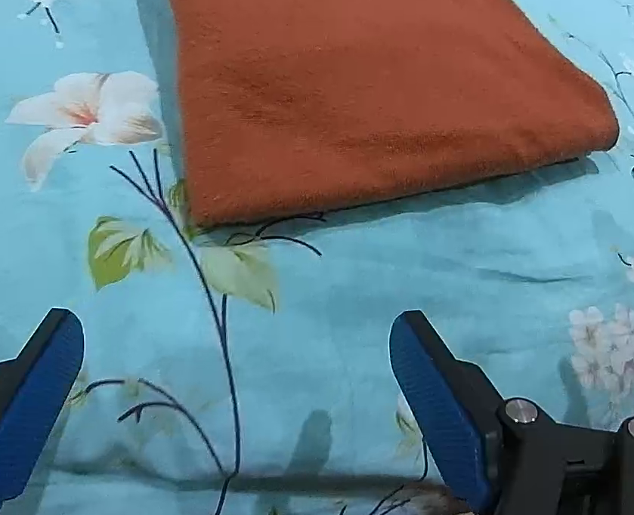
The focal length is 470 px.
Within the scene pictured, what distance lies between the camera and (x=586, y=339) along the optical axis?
0.203 meters

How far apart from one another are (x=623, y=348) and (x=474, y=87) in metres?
0.155

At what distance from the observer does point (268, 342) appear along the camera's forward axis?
0.517 ft

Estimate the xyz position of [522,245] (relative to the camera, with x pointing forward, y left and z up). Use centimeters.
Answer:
(21.5, -10.2, 0.3)

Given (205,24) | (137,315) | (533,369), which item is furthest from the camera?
(533,369)

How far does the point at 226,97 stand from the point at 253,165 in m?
0.029

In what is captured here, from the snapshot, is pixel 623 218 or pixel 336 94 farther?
pixel 623 218

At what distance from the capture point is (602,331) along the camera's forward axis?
0.205 metres

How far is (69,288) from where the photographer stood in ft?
0.454

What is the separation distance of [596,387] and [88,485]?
0.220 metres

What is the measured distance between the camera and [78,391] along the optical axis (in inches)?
5.12

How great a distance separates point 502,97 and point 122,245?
190 mm

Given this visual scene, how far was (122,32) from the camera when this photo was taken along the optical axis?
19.6 centimetres

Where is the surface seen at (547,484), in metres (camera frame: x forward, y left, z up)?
(0.065, -0.040, -0.039)

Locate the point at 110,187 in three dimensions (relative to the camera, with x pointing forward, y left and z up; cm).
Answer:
(15.7, 7.5, 2.5)

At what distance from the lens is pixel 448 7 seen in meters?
0.235

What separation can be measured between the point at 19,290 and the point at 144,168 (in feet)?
0.218

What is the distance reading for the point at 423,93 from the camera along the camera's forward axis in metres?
0.196

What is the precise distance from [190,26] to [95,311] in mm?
119

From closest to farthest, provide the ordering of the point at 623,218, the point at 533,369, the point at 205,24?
the point at 205,24 < the point at 533,369 < the point at 623,218

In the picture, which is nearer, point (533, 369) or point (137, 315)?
point (137, 315)

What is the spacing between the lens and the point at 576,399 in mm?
191

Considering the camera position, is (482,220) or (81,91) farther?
(482,220)
